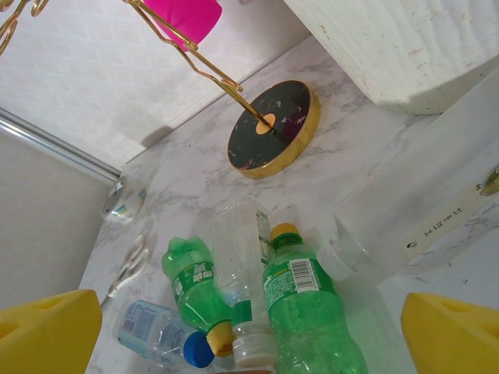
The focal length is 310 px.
[request] After mirroring the image horizontally, which of the two has the smaller x coordinate, the barcode label at pixel [303, 276] or the small blue-capped bottle at pixel [156, 335]? Format: JSON
[reply] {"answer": "the barcode label"}
[request] In the camera image, does the barcode label at pixel [303, 276] fail to be on the gripper's left? Format: JSON
[reply] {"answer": "yes"}
[request] Viewing this photo on a small screen that starts at the top and scrolls down, which of the small blue-capped bottle at pixel [156, 335] or the barcode label at pixel [303, 276] comes into view last? Format: JSON
[reply] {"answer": "the small blue-capped bottle"}
[request] Is the small blue-capped bottle at pixel [156, 335] closer to the image's right edge than to its left edge? Format: JSON
[reply] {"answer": "no"}
